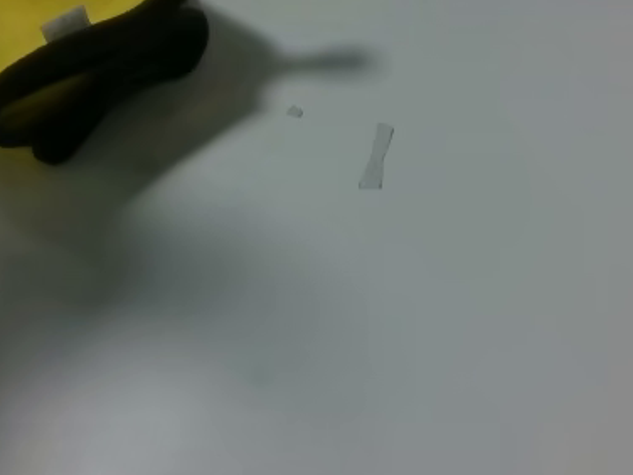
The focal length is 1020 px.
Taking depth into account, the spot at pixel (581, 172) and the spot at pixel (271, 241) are 0.133 m apart.
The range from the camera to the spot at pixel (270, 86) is 0.479 m.
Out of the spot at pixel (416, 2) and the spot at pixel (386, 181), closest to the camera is the spot at pixel (386, 181).
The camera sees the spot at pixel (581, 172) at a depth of 0.432 m.
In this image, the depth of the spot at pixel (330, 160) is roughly 0.448 m.
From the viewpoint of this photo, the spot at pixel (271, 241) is 0.424 m away.
